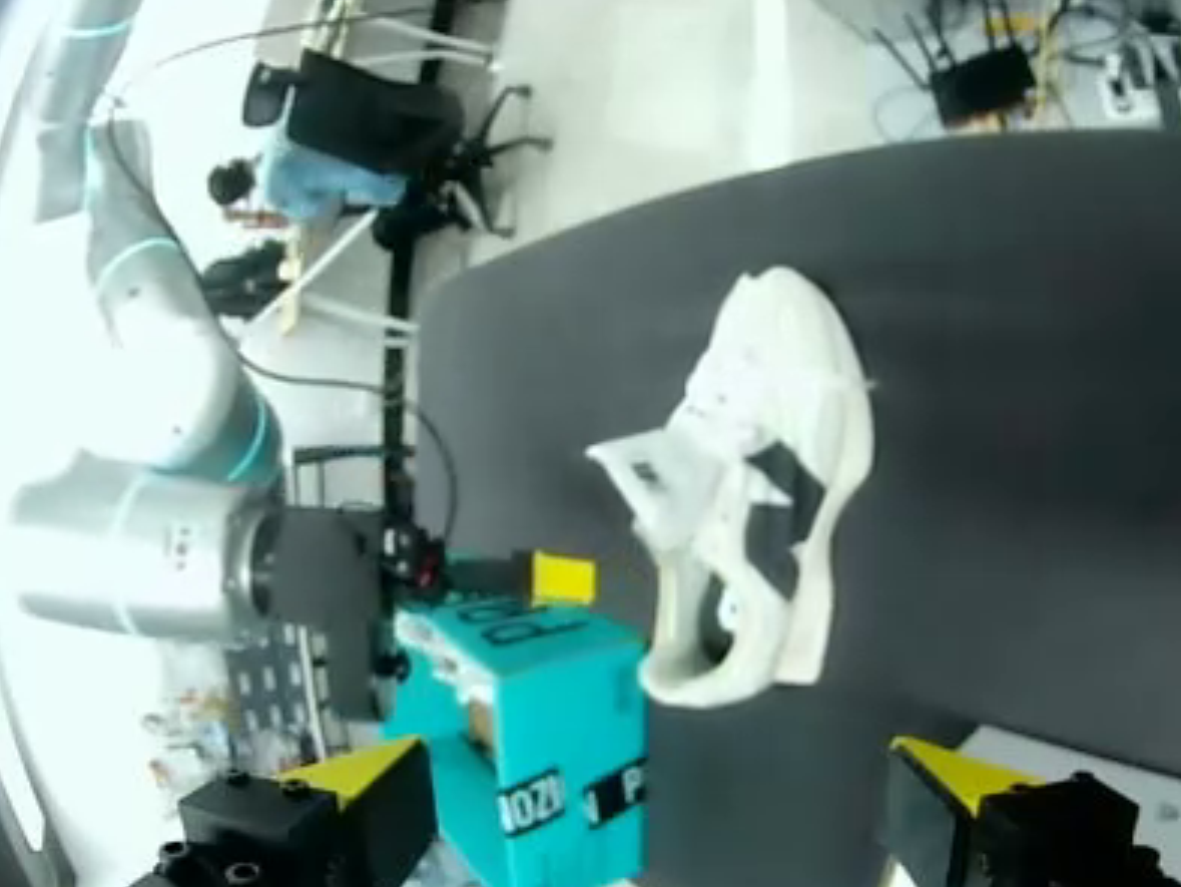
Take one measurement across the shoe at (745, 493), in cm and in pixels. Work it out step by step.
True size ≈ 24.0 cm
Edge pixels: (709, 336), (788, 679)
Apparent size = √((788 - 709)² + (679 - 336)²) = 352 px
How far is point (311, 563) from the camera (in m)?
0.294
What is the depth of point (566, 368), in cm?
64.0
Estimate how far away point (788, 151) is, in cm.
126.2
